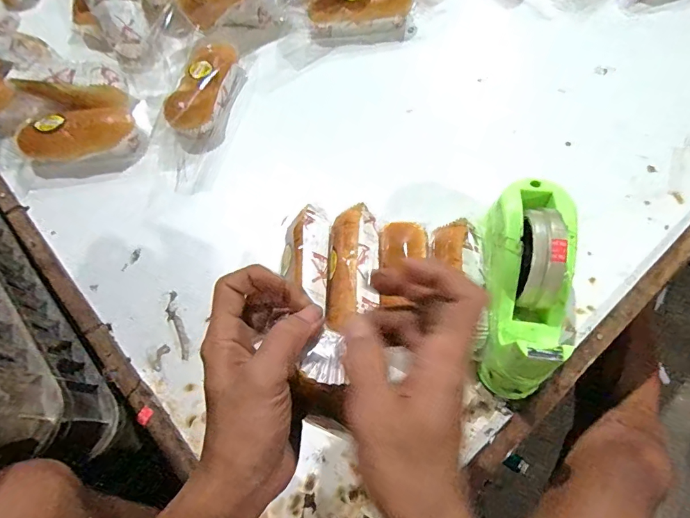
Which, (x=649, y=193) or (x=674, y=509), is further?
(x=674, y=509)

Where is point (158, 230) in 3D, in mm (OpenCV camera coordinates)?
(-231, -35, 528)

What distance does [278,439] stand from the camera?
0.23 meters

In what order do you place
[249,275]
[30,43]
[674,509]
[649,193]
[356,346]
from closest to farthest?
[356,346] → [249,275] → [649,193] → [30,43] → [674,509]

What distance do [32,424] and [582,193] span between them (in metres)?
0.62

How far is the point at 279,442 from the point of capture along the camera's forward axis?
0.747ft

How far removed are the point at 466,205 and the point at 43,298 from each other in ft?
1.73

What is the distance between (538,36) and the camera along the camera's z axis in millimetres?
601

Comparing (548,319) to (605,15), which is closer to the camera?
(548,319)

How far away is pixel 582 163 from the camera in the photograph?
52.8 cm

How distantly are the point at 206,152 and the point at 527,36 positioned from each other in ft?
1.57

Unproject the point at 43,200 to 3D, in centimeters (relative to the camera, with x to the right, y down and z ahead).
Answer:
(-38.8, -7.5, 55.4)

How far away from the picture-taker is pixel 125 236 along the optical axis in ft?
1.74

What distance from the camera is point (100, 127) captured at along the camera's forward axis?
54.8cm

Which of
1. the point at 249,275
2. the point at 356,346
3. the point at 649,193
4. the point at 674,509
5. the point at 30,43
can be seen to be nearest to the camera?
the point at 356,346

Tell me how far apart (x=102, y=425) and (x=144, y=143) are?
35.0cm

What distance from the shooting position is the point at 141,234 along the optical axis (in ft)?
1.73

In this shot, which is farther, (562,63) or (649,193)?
(562,63)

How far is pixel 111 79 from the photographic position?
54.4 centimetres

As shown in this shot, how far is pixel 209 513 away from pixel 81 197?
1.577 ft

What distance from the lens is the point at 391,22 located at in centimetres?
60.4

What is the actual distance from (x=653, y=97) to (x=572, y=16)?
0.545 ft

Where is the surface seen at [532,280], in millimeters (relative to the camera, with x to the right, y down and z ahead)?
(166, 20, 365)
